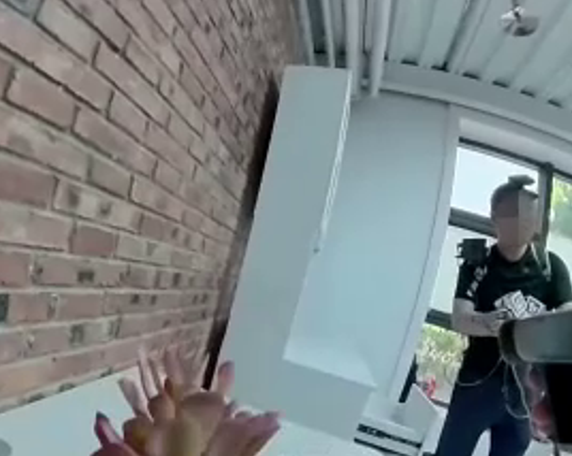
the spot at (310, 137) z-depth: 128.4 cm.
the pink succulent near (180, 440) or the spot at (353, 143) in front: The pink succulent near (180, 440).
farther item, the spot at (11, 82) vs the spot at (351, 408): The spot at (351, 408).
